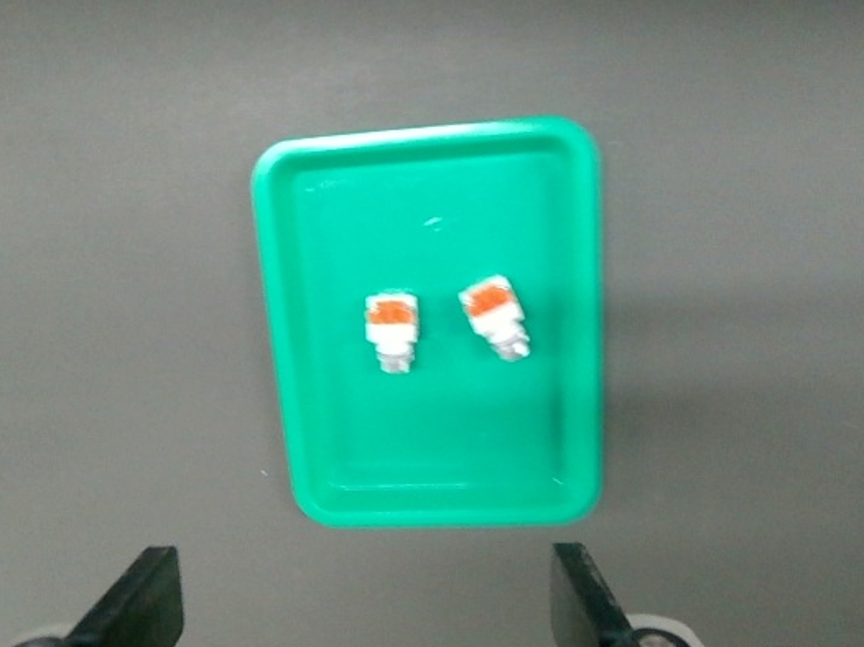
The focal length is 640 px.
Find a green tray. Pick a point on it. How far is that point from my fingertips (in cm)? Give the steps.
Where the fingertips would meet: pixel (368, 587), depth ≈ 16.4 cm
Green tray: pixel (478, 438), depth ≈ 56.4 cm
Ahead = object depth - fingertip depth = 56.4 - 16.4 = 40.0 cm
Right of the fingertips ≈ 7.2 cm
Down from the fingertips ≈ 1.9 cm
Total distance = √(ahead² + right² + down²) = √(40.0² + 7.2² + 1.9²) = 40.7 cm
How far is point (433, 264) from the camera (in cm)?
52.9
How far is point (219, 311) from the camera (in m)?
0.560
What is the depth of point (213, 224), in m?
0.540
